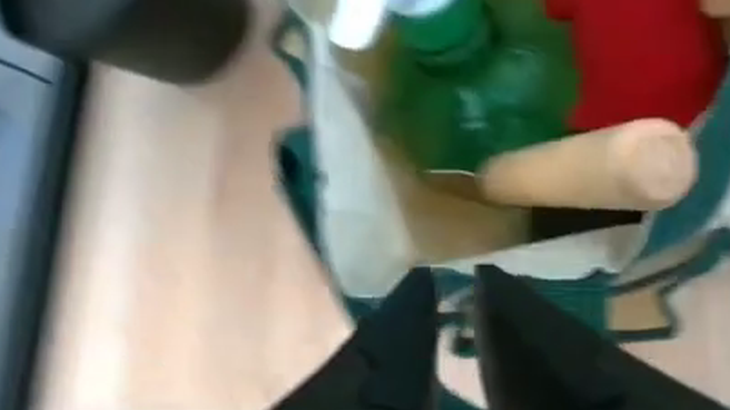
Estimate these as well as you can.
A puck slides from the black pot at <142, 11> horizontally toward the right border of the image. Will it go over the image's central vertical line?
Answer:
yes
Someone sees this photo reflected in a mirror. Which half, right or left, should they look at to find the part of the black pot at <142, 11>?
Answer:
right
